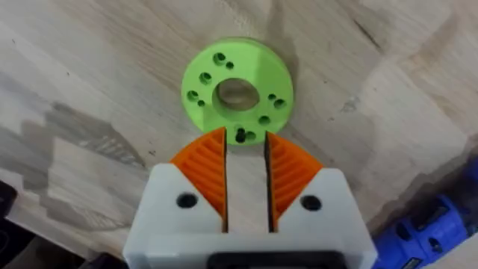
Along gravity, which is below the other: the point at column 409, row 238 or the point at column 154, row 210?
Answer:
point at column 409, row 238
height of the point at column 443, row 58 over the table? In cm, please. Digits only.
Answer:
0.0
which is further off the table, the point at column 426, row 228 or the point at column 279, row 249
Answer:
point at column 279, row 249
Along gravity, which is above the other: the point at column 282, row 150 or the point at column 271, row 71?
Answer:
point at column 282, row 150
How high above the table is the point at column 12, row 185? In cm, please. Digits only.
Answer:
0.0
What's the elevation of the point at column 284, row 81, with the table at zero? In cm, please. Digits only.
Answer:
1.9
